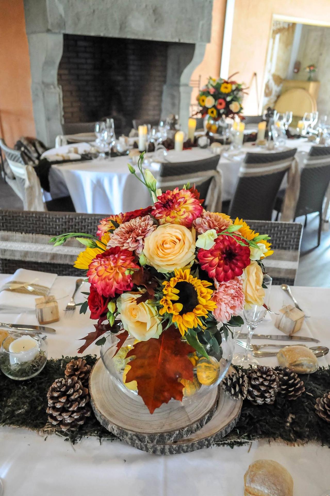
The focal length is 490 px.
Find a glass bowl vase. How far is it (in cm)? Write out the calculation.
Pixel: (191, 388)
Edges: (103, 363), (227, 370)
Apparent span = sqrt((227 - 103)**2 + (370 - 363)**2) = 124 px
Physical span ~ 18.8 cm
Distance from the camera = focal length * physical span / apparent span = 490 * 18.8 / 124 = 74.3 cm
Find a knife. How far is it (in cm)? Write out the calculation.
Pixel: (279, 337)
Edges: (239, 334), (318, 340)
Apparent span = sqrt((318 - 239)**2 + (340 - 334)**2) = 79 px
Physical span ~ 16.0 cm
Distance from the camera = focal length * physical span / apparent span = 490 * 16.0 / 79 = 99.2 cm
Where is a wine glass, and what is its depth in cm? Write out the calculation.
Pixel: (251, 325)
Edges: (241, 365), (268, 275)
Apparent span = sqrt((268 - 241)**2 + (365 - 275)**2) = 94 px
Physical span ~ 17.4 cm
Distance from the camera = focal length * physical span / apparent span = 490 * 17.4 / 94 = 90.7 cm
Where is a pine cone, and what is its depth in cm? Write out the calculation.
Pixel: (67, 403)
Edges: (67, 429), (68, 377)
Apparent span = sqrt((68 - 67)**2 + (429 - 377)**2) = 52 px
Physical span ~ 8.1 cm
Distance from the camera = focal length * physical span / apparent span = 490 * 8.1 / 52 = 76.3 cm
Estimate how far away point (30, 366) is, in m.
0.836
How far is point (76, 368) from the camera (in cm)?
82.9
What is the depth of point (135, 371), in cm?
67.6
